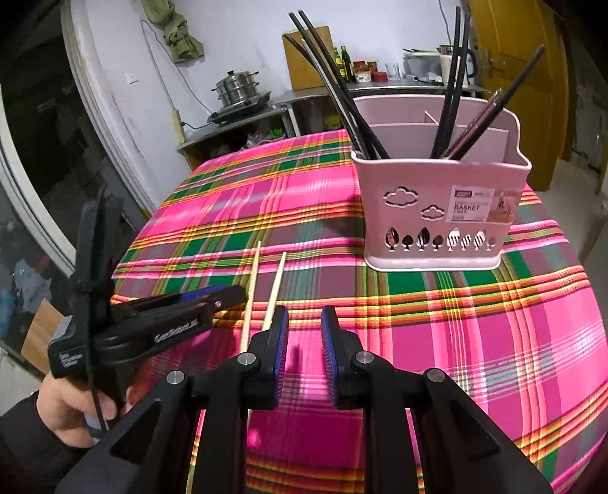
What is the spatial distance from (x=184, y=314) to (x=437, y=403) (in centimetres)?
14.2

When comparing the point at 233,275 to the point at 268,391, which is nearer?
the point at 268,391

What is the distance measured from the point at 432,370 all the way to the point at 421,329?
11.0 cm

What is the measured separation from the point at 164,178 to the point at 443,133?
4.749 ft

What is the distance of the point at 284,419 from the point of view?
0.475ft

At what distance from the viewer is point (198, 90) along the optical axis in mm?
1306

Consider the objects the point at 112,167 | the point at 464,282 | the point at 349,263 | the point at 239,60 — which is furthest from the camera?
the point at 112,167

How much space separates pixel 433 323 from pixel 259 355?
0.149 m

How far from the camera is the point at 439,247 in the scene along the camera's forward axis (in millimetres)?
183

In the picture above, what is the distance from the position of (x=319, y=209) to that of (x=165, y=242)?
0.276 meters

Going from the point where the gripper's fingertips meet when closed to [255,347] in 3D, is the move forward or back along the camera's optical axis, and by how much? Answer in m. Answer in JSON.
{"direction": "back", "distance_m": 0.044}

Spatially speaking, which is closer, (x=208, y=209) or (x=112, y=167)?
(x=208, y=209)

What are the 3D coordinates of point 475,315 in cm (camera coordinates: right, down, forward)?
(14.6, 5.0, 15.3)

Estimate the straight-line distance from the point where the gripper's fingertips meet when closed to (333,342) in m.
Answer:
0.040

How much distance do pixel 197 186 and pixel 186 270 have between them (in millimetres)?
291

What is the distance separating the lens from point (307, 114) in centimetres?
129.8

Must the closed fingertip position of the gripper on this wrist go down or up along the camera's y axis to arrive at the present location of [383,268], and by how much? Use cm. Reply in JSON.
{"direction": "up", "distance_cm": 2.4}

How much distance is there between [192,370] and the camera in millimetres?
191

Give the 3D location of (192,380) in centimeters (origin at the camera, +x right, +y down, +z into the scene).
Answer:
(-3.7, 4.2, 6.4)

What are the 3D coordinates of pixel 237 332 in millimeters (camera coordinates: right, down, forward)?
(-63, 73, 210)

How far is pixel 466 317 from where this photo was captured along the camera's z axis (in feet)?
0.511

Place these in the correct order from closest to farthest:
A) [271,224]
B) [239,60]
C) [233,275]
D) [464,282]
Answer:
[464,282] → [233,275] → [271,224] → [239,60]

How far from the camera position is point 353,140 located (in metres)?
0.158

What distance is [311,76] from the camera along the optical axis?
118.2 cm

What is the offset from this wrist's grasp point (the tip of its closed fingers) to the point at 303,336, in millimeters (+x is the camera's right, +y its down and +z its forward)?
(-1, 32, 61)

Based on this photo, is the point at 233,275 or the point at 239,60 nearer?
the point at 233,275

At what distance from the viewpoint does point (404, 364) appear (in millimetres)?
150
